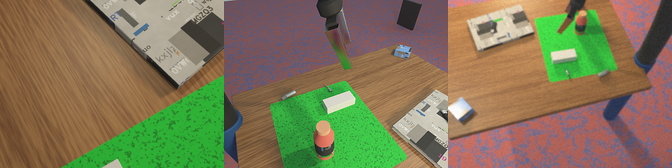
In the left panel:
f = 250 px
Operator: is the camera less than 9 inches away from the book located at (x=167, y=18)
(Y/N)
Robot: N
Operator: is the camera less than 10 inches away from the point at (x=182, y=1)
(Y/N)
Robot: N
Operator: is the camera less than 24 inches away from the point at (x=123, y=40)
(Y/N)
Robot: Y
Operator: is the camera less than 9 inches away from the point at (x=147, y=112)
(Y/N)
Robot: N
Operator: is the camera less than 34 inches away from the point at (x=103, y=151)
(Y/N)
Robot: Y
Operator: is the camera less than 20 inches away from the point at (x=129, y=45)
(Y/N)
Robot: Y
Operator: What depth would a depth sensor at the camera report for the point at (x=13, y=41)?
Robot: About 16.8 inches.
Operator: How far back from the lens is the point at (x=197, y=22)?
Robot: About 15.5 inches.
